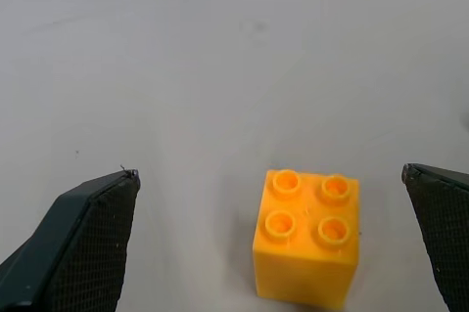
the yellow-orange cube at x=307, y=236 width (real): 32 mm
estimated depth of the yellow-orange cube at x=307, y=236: 120 mm
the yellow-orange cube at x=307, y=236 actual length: 46 mm
